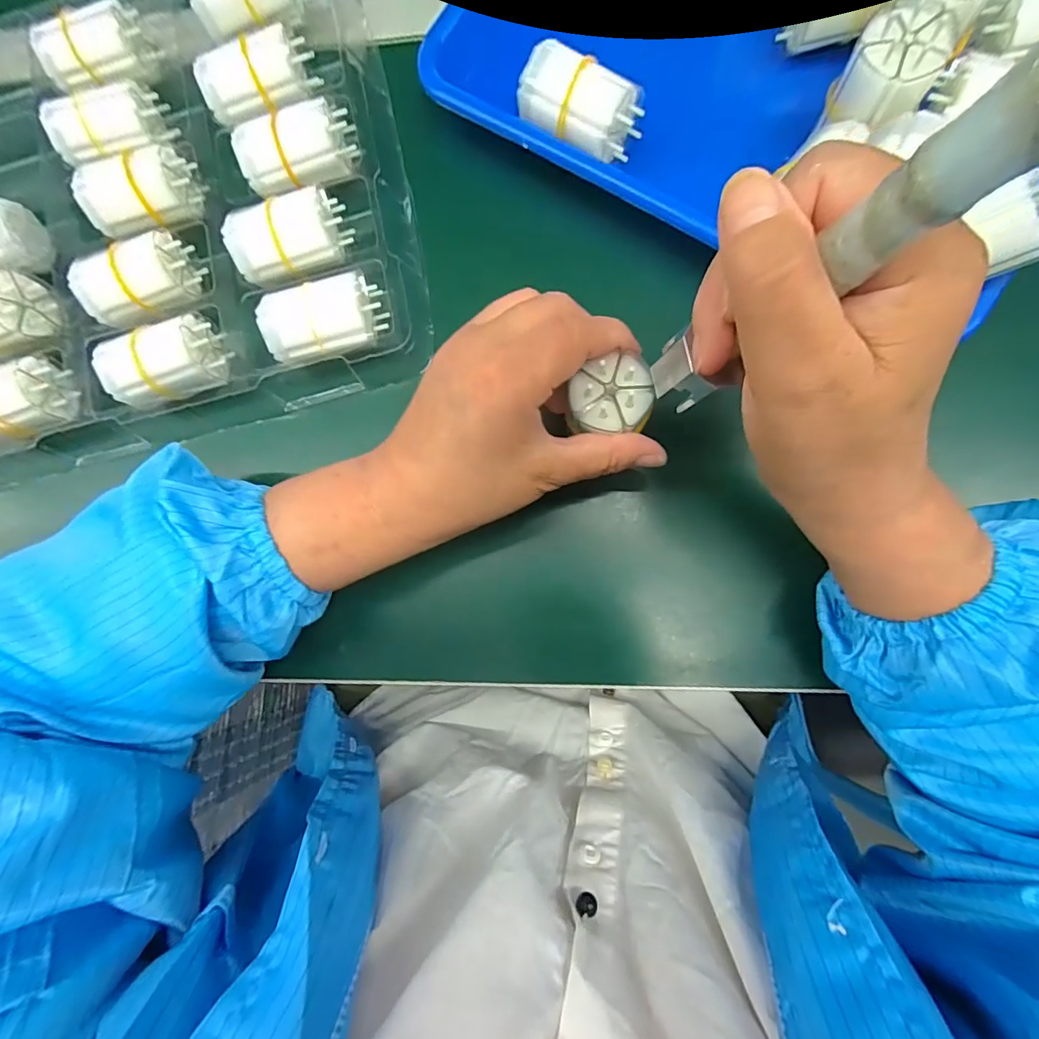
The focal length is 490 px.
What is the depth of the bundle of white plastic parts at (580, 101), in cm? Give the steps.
Edge pixels: (521, 73), (639, 136)
Actual size ≈ 7.1 cm
Size in pixels = √((639 - 521)² + (136 - 73)²) = 134 px
Distance = focal length · actual size / size in pixels = 490 · 7.1 / 134 = 26.0 cm
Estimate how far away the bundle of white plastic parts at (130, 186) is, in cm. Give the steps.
Edge pixels: (79, 207), (199, 177)
Actual size ≈ 7.3 cm
Size in pixels = √((199 - 79)² + (207 - 177)²) = 124 px
Distance = focal length · actual size / size in pixels = 490 · 7.3 / 124 = 28.8 cm
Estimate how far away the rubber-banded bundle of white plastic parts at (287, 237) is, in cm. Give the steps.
Edge pixels: (225, 248), (342, 207)
Actual size ≈ 6.9 cm
Size in pixels = √((342 - 225)² + (248 - 207)²) = 124 px
Distance = focal length · actual size / size in pixels = 490 · 6.9 / 124 = 27.3 cm
